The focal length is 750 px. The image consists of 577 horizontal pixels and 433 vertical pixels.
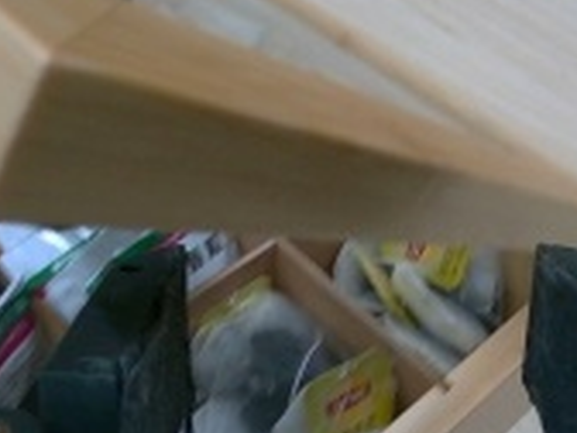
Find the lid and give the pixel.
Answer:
(255,149)

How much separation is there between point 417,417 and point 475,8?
330 millimetres

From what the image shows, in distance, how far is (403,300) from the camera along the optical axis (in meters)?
0.25

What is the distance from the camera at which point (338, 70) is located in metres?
0.29

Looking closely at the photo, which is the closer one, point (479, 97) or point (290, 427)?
point (290, 427)

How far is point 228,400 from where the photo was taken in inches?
8.93

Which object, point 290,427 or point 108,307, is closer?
point 108,307

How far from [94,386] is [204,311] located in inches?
6.44

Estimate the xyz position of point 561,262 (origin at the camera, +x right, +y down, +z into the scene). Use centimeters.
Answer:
(3.4, 0.6, 9.2)

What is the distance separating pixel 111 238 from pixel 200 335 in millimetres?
40

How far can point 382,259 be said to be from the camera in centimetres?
26.5

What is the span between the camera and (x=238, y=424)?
0.22 metres

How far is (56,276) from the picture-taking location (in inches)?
8.66

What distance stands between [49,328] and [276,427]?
2.82 inches

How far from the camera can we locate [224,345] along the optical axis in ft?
0.76

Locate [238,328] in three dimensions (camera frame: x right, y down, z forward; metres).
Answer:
(-0.016, 0.035, 0.233)

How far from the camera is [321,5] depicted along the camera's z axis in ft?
1.50
